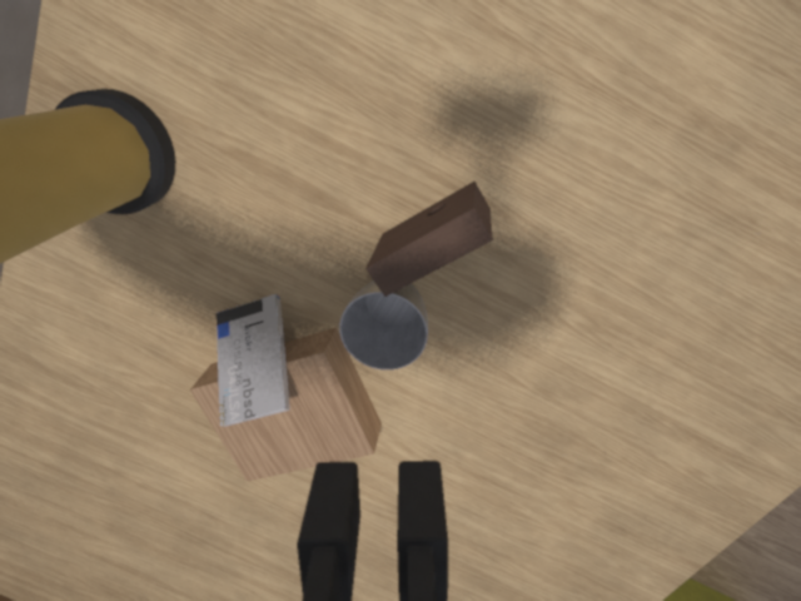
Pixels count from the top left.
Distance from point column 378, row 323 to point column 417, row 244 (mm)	121
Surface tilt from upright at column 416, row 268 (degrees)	90
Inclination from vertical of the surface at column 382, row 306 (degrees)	90
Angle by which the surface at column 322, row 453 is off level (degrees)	0
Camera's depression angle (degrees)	63
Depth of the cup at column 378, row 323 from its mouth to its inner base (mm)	51
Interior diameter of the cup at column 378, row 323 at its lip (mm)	62
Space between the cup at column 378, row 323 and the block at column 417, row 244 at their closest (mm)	5
